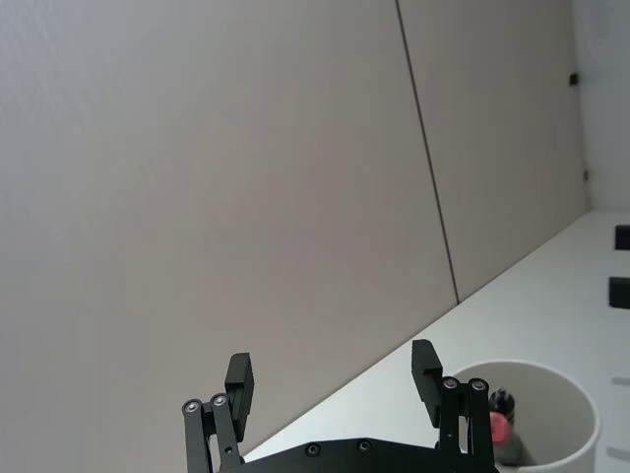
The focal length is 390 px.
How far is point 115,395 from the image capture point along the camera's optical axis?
0.40m

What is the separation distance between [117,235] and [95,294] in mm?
61

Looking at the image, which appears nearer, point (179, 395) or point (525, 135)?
point (179, 395)

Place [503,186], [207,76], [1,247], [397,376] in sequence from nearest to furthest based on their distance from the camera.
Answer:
[1,247] < [207,76] < [397,376] < [503,186]

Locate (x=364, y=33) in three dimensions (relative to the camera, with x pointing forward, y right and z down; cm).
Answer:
(50.0, 6.2, -25.6)

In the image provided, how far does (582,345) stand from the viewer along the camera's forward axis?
47.7 centimetres

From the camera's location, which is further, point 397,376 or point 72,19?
point 397,376

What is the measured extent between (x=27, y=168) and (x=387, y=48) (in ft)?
1.45

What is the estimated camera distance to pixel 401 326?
59.7 centimetres

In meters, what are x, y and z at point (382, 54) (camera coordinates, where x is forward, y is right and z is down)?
(0.519, 0.088, -0.236)

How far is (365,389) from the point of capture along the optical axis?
51.1 centimetres

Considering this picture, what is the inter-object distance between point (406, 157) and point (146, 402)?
45.2 centimetres

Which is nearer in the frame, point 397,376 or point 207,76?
point 207,76

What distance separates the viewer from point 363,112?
51.5 centimetres

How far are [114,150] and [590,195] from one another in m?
0.88

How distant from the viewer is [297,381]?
19.98 inches

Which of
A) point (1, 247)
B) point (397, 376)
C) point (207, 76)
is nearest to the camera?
point (1, 247)

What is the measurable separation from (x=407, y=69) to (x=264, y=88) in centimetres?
22.4

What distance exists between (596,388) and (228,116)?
0.50 m

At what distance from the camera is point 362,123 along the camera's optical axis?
0.52 metres

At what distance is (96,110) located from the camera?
0.36 meters

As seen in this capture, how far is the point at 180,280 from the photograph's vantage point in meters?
0.42

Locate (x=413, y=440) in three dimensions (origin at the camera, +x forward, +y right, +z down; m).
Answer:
(0.421, 0.106, 0.230)
